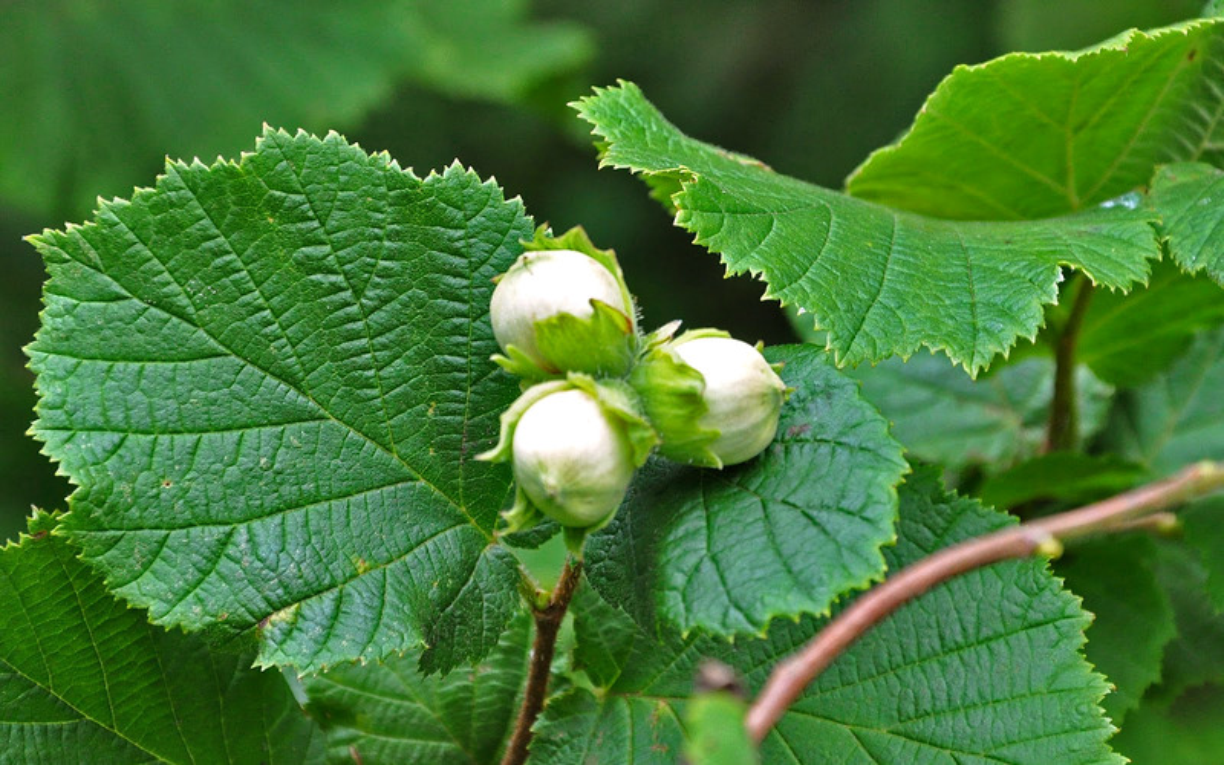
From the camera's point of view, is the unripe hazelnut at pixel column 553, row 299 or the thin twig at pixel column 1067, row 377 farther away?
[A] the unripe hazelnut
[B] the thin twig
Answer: [B]
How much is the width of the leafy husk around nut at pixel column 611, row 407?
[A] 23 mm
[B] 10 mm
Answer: [A]
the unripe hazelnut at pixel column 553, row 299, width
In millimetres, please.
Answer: 16 mm
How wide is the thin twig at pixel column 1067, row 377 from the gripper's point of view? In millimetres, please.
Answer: 3 mm
